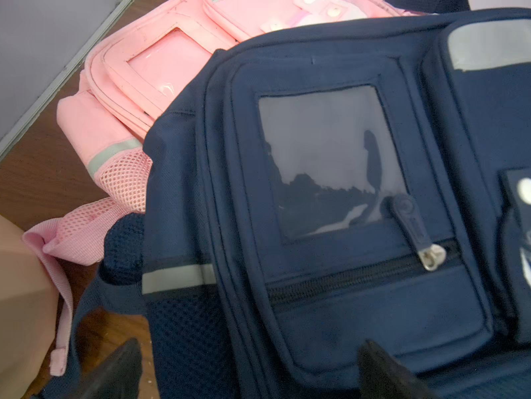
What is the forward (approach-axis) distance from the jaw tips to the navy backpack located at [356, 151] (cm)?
Something like 6.7 centimeters.

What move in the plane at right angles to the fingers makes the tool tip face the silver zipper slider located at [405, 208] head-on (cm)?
Jog 8.6 centimeters right and 3.2 centimeters up.

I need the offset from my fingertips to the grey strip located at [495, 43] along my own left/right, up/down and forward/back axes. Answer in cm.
It needs 15.5 centimeters right, 10.9 centimeters up and 10.3 centimeters forward.

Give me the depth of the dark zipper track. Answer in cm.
Somewhere near 11.4 centimeters.

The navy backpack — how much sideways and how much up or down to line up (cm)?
Just 6.5 centimeters right and 5.5 centimeters up.

